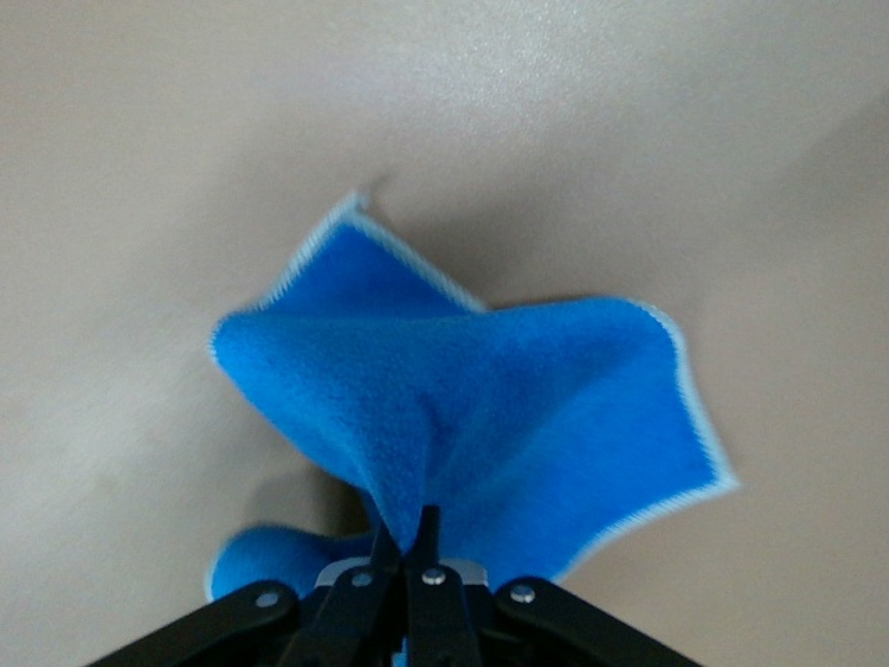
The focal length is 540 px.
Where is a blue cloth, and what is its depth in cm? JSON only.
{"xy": [550, 423], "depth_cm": 20.2}
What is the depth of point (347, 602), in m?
0.107
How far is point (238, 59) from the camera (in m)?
0.184
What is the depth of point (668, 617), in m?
0.267
